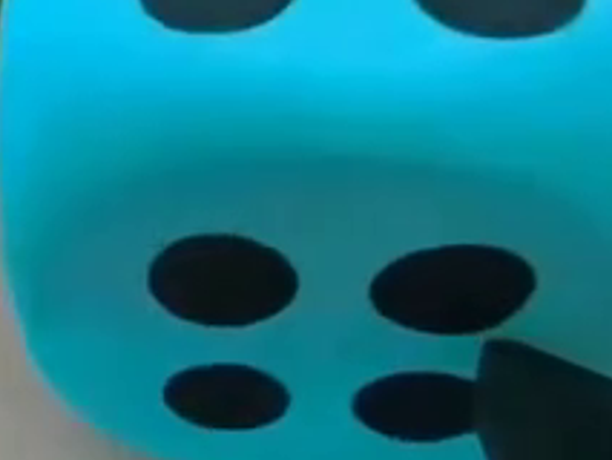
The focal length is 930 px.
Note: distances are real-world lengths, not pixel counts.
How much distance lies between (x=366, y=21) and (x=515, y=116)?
1.7cm

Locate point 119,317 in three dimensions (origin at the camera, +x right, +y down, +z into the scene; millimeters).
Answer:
(-23, 11, 112)

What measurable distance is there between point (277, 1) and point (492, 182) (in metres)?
0.028

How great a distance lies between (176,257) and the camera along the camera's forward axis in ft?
0.344

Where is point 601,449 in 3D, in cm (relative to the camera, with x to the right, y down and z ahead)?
(2.6, 2.0, 9.5)

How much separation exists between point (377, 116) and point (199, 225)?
0.072 ft

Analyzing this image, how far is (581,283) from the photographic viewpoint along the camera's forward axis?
4.28 inches

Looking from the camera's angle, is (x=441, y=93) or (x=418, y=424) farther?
(x=418, y=424)

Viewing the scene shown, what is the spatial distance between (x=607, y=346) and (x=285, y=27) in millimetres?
53

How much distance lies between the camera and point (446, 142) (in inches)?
3.73

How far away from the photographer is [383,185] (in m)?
0.097

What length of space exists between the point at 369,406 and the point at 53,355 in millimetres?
41

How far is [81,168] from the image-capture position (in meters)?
0.097

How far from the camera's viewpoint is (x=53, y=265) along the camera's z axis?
106mm

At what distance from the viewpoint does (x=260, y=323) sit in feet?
0.371

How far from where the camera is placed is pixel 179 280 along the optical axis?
4.24 inches

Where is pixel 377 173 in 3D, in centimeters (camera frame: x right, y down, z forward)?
(0.6, -0.6, 9.6)

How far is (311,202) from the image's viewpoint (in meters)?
0.099

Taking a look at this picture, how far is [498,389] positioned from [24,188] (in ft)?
0.187

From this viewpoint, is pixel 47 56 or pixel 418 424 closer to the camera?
pixel 47 56

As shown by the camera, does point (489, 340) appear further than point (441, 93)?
Yes
